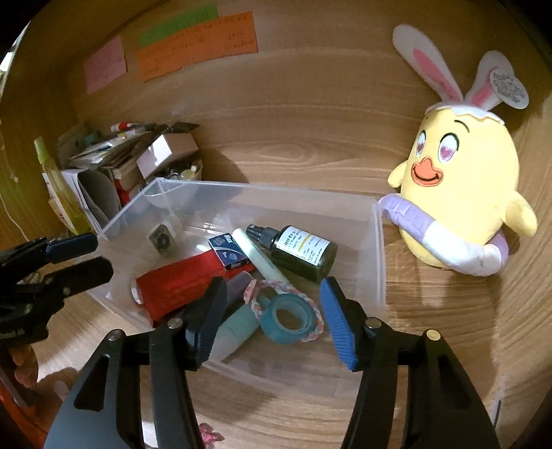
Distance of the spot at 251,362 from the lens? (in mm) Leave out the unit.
152
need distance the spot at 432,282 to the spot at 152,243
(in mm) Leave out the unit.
336
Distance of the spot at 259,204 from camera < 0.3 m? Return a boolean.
True
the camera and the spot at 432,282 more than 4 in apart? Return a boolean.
True
